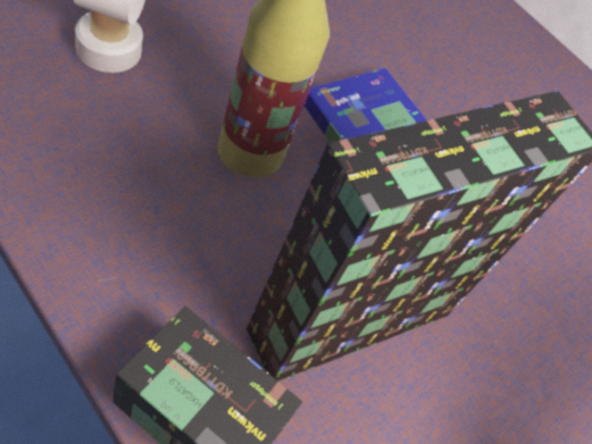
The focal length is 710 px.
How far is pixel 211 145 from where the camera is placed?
786mm

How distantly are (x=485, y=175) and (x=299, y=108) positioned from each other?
280mm

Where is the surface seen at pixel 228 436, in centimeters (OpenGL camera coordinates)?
(-5.1, -16.4, -54.5)

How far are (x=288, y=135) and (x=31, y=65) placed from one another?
1.000 ft

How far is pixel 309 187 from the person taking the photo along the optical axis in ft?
1.593

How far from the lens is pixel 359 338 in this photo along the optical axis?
65.3 cm

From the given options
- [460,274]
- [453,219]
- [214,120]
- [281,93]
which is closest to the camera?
[453,219]

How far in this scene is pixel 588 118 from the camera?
975 mm

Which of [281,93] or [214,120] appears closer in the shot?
[281,93]

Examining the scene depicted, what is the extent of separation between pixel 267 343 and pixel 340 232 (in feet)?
0.668

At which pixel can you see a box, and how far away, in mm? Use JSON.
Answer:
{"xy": [411, 225], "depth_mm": 468}

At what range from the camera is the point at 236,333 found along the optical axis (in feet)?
2.193

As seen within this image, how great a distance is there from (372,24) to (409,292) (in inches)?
19.78

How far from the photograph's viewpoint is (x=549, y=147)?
498 millimetres

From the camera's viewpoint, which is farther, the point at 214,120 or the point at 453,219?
the point at 214,120

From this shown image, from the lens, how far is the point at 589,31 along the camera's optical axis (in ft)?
3.346

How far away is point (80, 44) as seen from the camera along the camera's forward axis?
786 mm

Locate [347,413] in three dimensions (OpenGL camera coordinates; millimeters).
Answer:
(47, -176, -651)
